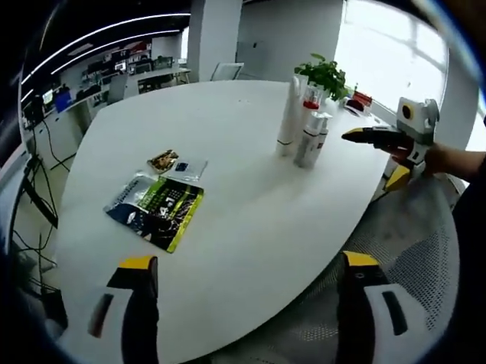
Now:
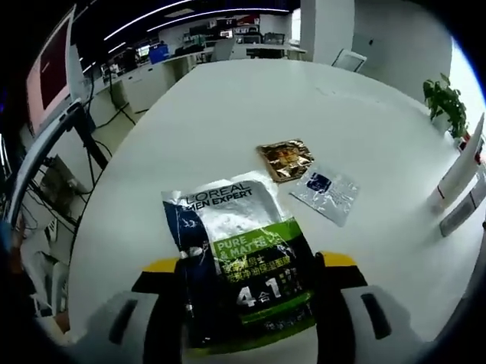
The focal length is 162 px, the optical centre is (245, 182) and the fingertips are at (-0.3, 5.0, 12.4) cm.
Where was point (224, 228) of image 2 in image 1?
[137, 199]
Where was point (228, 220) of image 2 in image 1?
[136, 196]
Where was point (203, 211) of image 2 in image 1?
[124, 200]
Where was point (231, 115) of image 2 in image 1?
[131, 146]
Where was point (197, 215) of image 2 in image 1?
[123, 203]
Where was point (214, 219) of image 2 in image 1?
[132, 199]
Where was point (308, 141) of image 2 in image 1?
[176, 148]
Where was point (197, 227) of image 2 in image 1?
[125, 207]
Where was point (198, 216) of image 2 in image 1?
[124, 203]
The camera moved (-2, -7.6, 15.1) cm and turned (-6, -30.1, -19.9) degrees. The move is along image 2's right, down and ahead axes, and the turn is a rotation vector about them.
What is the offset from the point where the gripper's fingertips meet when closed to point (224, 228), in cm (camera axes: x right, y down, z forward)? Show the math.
In image 1: (137, 199)
Lens distortion: too large to triangulate
Estimated depth ≈ 13.0 cm
Right of the camera ≈ -1.8 cm
Down from the camera ≈ 3.8 cm
Offset = (right, down, depth) - fingertips = (-1.8, 3.8, 13.0) - (-0.3, 5.0, 12.4) = (-1.5, -1.2, 0.6) cm
If I closed now, would that point be between the fingertips? maybe
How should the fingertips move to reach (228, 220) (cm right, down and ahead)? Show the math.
In image 1: (136, 196)
Lens distortion: too large to triangulate
Estimated depth ≈ 13.5 cm
Right of the camera ≈ -1.5 cm
Down from the camera ≈ 3.3 cm
Offset = (right, down, depth) - fingertips = (-1.5, 3.3, 13.5) - (-0.3, 5.0, 12.4) = (-1.2, -1.7, 1.1) cm
If I closed now, would that point be between the fingertips? maybe
